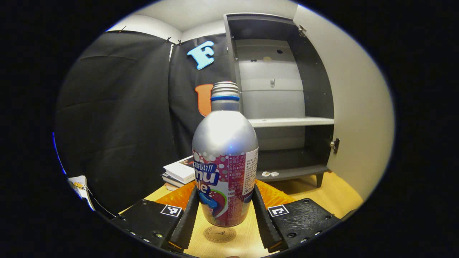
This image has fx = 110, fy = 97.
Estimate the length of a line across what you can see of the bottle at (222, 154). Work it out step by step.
Actual size ≈ 5.3 cm
Opposite edges: (193, 154), (257, 154)
Size in pixels = 257 − 193 = 64 px
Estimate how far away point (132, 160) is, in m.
0.544
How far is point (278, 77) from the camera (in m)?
0.523
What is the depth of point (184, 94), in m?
0.808
